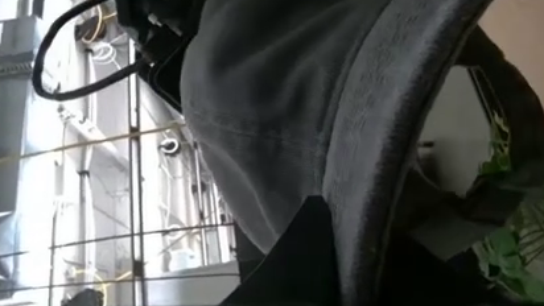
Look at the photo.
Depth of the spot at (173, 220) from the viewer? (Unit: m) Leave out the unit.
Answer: 4.0
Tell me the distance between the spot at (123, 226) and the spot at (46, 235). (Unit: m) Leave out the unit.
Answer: 0.9
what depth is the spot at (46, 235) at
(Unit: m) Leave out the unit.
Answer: 2.9
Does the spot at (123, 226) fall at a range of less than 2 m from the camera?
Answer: No.
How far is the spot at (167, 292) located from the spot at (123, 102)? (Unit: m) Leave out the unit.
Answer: 1.8
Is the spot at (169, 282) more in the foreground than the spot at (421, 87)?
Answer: No.
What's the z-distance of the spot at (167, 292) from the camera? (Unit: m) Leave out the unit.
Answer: 3.5
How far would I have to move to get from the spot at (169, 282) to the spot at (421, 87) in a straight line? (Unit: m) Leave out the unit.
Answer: 3.7
